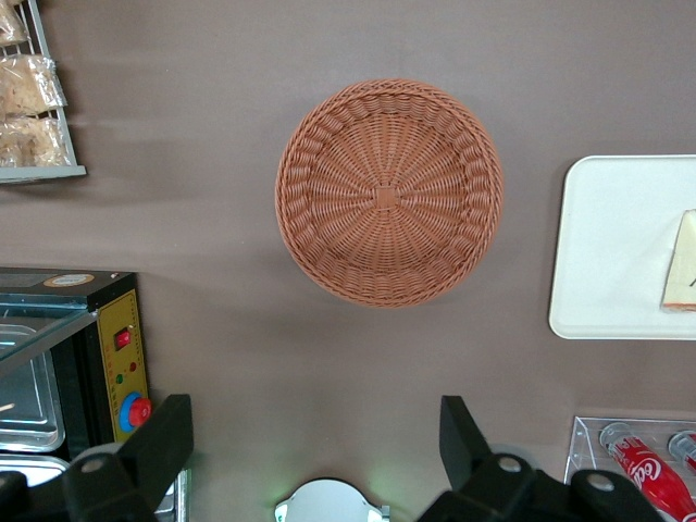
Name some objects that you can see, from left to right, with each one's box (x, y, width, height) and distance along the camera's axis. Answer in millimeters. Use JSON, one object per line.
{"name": "gray wire rack", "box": [0, 0, 86, 184], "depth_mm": 551}
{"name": "plastic-wrapped bread", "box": [0, 54, 65, 61], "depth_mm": 543}
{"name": "plastic-wrapped bread", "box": [0, 117, 70, 49], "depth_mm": 559}
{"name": "metal tray", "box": [0, 352, 65, 100], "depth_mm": 612}
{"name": "metal tray", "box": [0, 455, 69, 32], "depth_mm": 621}
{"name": "round wicker basket", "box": [276, 79, 226, 229], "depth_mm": 579}
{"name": "white rectangular tray", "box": [549, 156, 147, 183], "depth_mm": 582}
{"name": "red Coca-Cola bottle", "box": [599, 422, 97, 100], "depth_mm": 583}

